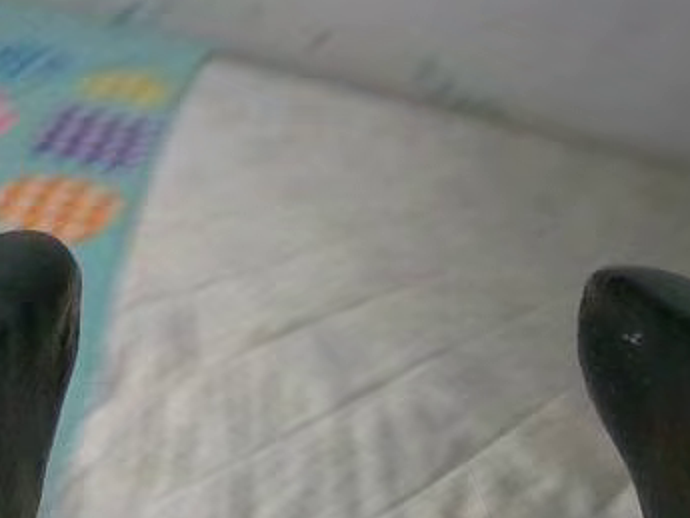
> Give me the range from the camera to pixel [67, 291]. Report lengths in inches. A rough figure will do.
about 4 inches
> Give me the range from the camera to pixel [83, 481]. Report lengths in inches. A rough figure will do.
about 22 inches
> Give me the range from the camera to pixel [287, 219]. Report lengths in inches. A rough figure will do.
about 37 inches
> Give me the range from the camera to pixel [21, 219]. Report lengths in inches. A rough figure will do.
about 31 inches
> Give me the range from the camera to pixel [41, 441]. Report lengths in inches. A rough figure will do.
about 3 inches
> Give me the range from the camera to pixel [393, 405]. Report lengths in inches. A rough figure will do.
about 28 inches
